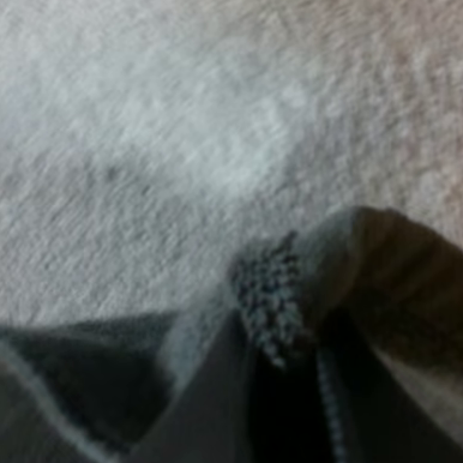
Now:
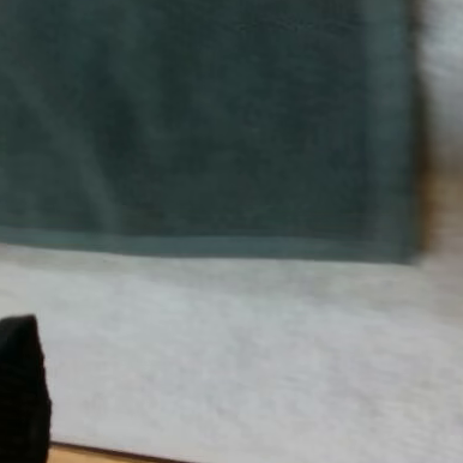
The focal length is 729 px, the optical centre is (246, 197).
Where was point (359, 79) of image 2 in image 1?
out of view
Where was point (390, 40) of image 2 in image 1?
out of view
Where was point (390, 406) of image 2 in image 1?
out of view
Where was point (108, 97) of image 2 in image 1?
out of view
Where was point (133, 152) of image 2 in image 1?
out of view
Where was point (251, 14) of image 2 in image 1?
out of view
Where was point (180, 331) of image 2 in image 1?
out of view
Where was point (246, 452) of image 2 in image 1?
out of view
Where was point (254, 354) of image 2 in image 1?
out of view
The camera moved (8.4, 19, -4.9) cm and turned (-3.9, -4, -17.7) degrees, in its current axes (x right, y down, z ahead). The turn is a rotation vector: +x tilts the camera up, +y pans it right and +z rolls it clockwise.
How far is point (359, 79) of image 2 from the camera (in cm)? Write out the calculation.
In image 1: out of view, so can't triangulate
Depth ~ 23.4 cm
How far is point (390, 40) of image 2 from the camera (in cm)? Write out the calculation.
In image 1: out of view, so can't triangulate
Depth ~ 22.7 cm
